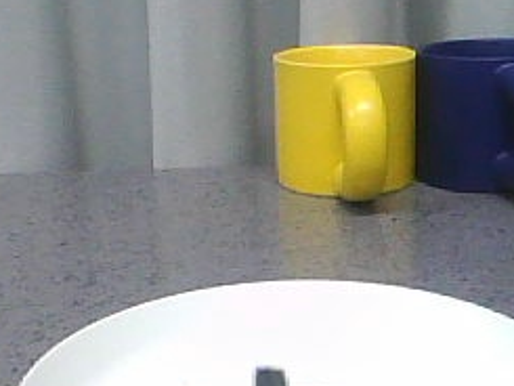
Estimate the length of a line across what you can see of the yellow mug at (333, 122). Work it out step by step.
Physical size ≈ 8.4 cm
Edge pixels: (275, 122), (414, 122)
Size in the image = 414 − 275 = 139 px
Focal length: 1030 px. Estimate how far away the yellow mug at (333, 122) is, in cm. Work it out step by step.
Depth = focal length × physical size ÷ size in the image = 1030 × 8.4 ÷ 139 = 62.2 cm
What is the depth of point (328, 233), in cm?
55.4
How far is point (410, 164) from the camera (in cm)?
63.5
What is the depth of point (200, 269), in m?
0.512
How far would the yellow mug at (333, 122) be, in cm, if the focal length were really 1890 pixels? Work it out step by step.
Depth = focal length × physical size ÷ size in the image = 1890 × 8.4 ÷ 139 = 114.2 cm
